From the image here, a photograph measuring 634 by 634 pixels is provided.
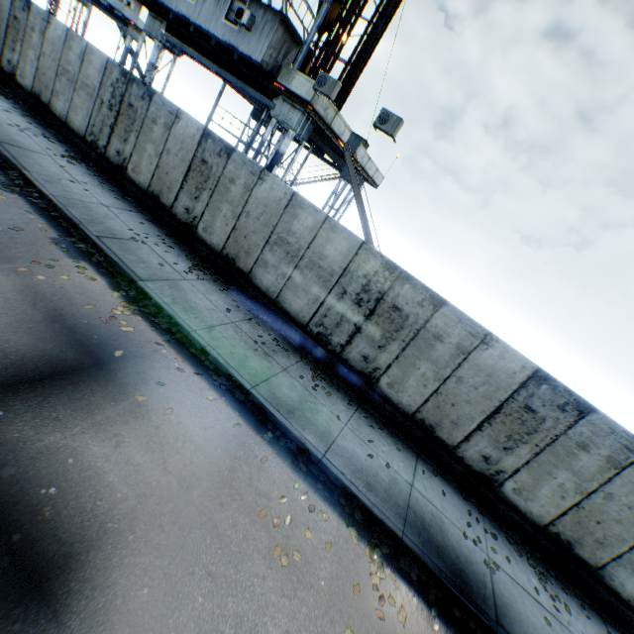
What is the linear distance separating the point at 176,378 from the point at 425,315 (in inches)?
224

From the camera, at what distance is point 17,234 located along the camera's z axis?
654cm

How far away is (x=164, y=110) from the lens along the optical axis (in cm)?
1008

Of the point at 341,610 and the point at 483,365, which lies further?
the point at 483,365

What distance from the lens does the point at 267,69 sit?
42.2 ft

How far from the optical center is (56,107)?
474 inches

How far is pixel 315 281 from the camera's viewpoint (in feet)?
28.8

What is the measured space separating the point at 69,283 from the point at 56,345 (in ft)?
6.08

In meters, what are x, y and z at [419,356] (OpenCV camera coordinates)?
(2.56, 0.98, 7.91)

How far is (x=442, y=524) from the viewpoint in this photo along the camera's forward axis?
635 centimetres

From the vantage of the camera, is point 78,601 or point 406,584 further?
point 406,584

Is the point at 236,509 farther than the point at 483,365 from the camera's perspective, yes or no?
No

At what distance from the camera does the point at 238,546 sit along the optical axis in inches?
160

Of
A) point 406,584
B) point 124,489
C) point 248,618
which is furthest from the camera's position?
point 406,584

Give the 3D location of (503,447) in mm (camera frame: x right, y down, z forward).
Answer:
(4367, 3047, 7414)

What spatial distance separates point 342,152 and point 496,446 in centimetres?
1644

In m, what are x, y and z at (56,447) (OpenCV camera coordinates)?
(-3.14, 1.57, 3.82)

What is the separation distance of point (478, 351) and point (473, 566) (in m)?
4.20

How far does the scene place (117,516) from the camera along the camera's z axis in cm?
360

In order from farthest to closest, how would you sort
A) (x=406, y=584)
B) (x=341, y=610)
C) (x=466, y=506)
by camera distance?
(x=466, y=506) > (x=406, y=584) > (x=341, y=610)

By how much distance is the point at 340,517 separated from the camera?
534cm

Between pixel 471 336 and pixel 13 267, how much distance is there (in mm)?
9341

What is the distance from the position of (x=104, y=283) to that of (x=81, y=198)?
4.00 m
